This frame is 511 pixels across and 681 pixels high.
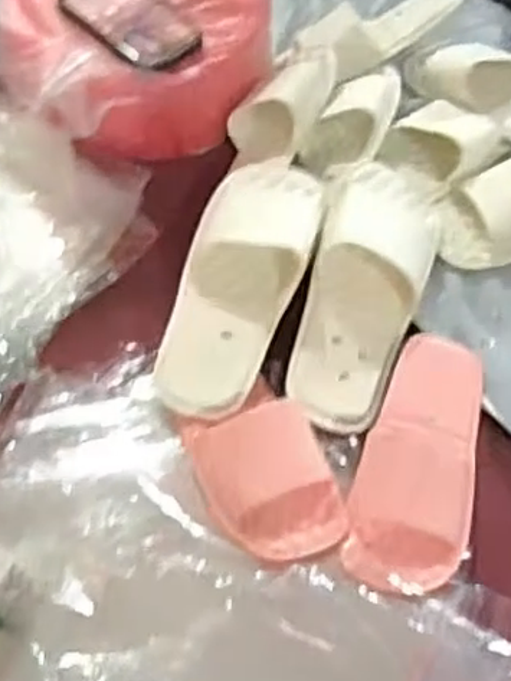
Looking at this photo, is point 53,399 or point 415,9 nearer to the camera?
point 53,399

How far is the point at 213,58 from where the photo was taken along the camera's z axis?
0.841m

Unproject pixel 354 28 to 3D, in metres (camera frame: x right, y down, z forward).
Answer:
(0.107, -0.339, 0.931)

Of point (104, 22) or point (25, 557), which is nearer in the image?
point (25, 557)

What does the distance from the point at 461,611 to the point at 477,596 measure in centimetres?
1.7

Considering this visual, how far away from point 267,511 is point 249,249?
9.29 inches

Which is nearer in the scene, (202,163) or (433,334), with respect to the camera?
(433,334)

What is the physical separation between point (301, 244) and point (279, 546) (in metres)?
0.271

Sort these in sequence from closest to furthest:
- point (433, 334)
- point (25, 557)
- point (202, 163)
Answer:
point (25, 557) → point (433, 334) → point (202, 163)

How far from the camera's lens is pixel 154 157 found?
2.989ft

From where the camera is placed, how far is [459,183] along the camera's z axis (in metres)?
0.865

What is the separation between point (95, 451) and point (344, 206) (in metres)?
0.315

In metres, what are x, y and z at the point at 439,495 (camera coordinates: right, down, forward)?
(0.146, 0.122, 0.718)

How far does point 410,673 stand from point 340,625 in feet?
0.193

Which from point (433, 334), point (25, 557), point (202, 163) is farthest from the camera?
point (202, 163)

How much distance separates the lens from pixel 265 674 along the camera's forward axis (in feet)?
2.174

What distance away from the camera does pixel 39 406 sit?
75.4cm

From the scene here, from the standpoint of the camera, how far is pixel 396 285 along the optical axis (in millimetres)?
805

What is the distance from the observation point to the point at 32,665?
652mm

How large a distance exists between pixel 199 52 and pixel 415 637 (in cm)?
56.3

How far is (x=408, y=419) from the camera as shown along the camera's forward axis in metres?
0.736

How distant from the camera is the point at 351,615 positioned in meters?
0.680

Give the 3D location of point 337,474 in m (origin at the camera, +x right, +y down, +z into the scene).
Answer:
(0.067, 0.109, 0.738)
